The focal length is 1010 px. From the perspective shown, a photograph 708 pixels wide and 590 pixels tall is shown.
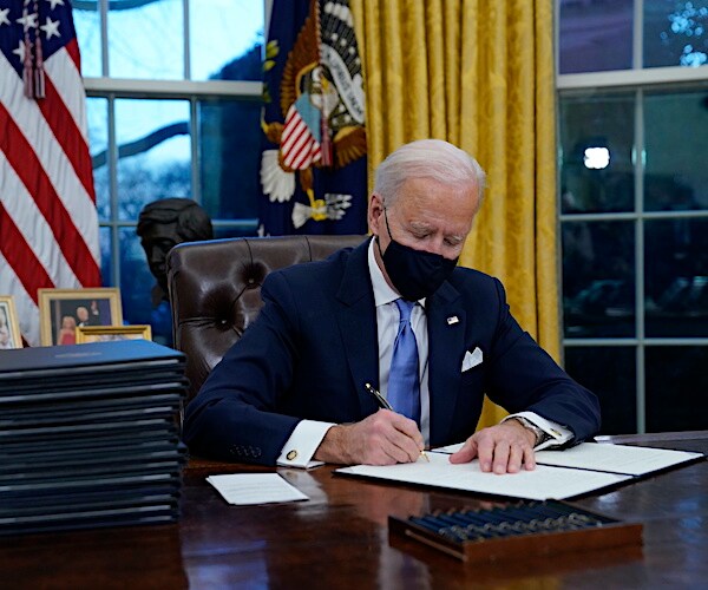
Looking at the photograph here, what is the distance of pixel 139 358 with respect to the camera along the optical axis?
114 centimetres

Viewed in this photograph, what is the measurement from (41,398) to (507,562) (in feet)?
1.75

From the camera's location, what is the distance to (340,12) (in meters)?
3.41

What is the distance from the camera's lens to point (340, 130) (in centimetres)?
344

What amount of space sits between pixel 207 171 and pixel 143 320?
0.60m

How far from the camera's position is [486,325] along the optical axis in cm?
219

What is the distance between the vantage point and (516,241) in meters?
3.51

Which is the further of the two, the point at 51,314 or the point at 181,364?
the point at 51,314

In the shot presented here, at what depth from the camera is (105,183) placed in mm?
3609

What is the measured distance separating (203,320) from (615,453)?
1097 millimetres

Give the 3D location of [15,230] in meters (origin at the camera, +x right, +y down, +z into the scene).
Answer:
(-1.06, -0.20, 3.15)

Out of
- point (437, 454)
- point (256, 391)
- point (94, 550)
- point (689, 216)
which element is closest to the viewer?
point (94, 550)

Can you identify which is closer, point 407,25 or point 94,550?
point 94,550

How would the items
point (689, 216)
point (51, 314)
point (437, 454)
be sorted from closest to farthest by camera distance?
point (437, 454) → point (51, 314) → point (689, 216)

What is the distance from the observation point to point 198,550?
1049 mm

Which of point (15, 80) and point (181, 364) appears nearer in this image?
point (181, 364)

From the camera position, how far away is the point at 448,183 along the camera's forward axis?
2021mm

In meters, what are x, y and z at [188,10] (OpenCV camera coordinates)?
(-0.60, -1.04, 3.66)

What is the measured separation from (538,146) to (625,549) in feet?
8.64

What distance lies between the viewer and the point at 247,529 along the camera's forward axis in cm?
114

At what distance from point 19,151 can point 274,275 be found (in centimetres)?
138

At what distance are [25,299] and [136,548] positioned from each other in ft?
7.36

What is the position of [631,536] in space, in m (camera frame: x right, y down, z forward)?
(0.29, 0.25, 1.04)
